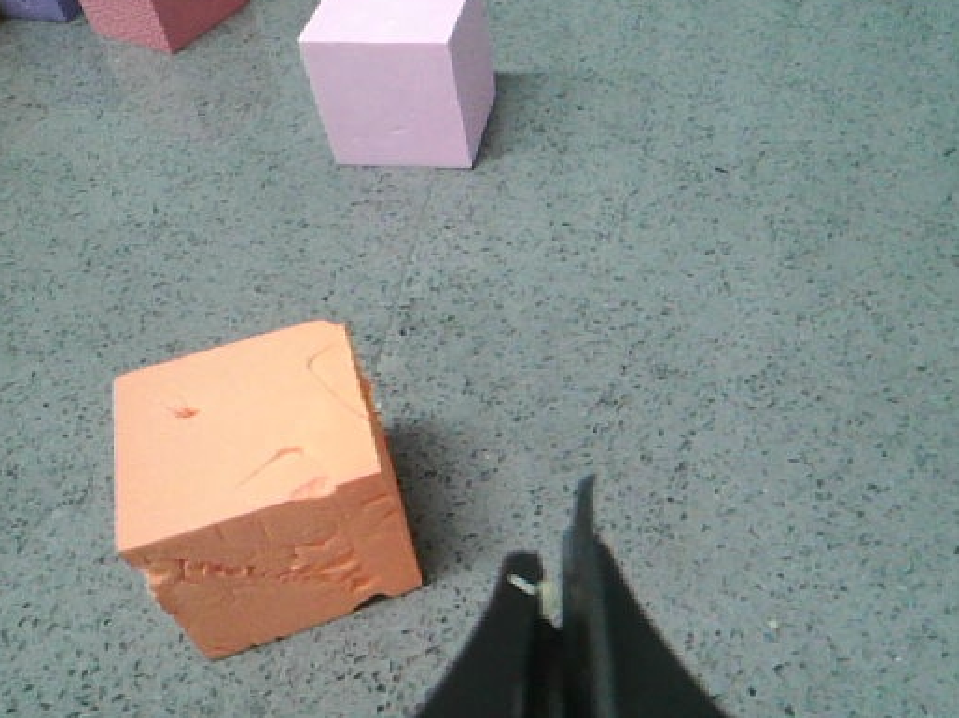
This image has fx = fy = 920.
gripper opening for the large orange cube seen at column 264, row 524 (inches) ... 2.6
